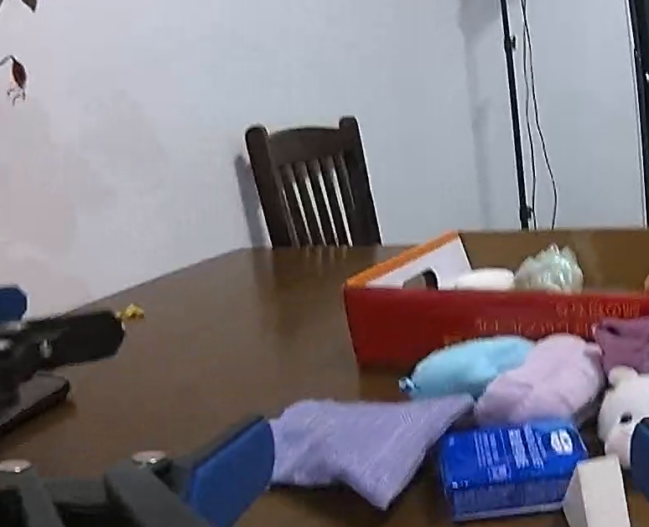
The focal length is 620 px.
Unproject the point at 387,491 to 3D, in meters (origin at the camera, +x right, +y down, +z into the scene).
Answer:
(0.028, 0.112, 0.294)

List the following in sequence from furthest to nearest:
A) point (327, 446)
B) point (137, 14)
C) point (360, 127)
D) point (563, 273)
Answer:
point (360, 127)
point (137, 14)
point (563, 273)
point (327, 446)

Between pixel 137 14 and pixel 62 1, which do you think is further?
pixel 137 14

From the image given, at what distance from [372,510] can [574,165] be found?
189.4cm

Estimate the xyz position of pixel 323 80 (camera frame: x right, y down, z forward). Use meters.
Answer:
(-0.013, -0.437, 1.457)

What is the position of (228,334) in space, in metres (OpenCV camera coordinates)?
(-0.105, 0.075, 0.668)

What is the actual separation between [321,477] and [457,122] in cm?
188.5

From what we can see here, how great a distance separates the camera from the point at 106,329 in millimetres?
228

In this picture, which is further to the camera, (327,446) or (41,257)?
(41,257)

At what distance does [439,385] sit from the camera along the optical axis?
0.38m

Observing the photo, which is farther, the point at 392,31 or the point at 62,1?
the point at 392,31

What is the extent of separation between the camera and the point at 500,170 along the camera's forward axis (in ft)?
7.00

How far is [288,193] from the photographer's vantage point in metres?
1.26

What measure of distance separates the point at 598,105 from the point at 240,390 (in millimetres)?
1786

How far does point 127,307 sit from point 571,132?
5.351 feet

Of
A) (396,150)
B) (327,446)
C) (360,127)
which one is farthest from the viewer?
(396,150)

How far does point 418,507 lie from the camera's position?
30.6 cm

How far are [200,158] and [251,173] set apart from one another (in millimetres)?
144

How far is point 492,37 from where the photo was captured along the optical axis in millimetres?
2028

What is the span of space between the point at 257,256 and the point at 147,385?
565mm

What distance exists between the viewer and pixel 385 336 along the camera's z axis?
0.49m

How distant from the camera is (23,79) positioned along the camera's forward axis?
0.72 metres

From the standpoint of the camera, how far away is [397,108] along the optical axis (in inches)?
68.48
